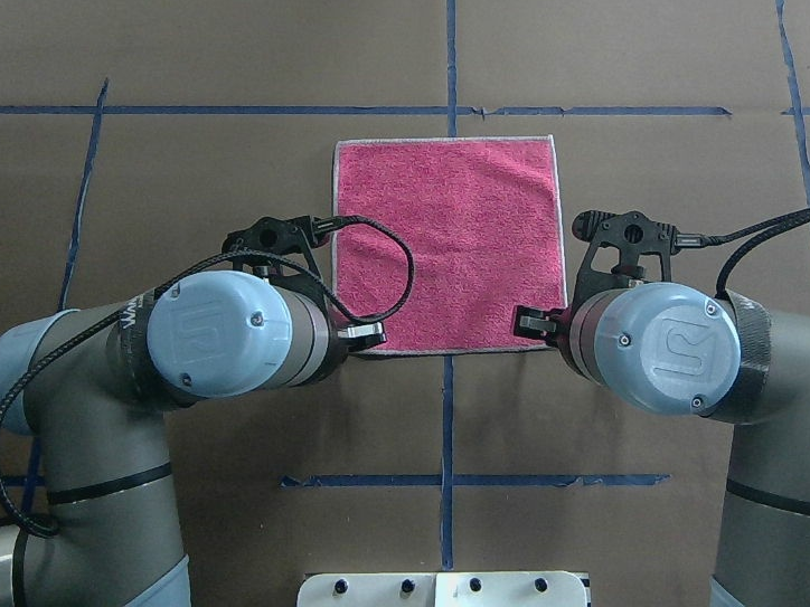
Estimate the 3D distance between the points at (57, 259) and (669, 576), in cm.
69.3
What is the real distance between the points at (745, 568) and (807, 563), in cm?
3.5
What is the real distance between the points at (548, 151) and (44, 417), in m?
0.564
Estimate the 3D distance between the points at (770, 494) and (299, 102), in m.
0.643
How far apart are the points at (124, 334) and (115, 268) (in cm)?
37.1
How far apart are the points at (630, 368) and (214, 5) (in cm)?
71.8
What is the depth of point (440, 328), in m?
0.804
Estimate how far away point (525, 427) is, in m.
0.772
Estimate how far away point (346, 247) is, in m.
0.835
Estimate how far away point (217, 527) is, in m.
0.737
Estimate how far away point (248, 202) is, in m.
0.857
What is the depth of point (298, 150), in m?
0.880
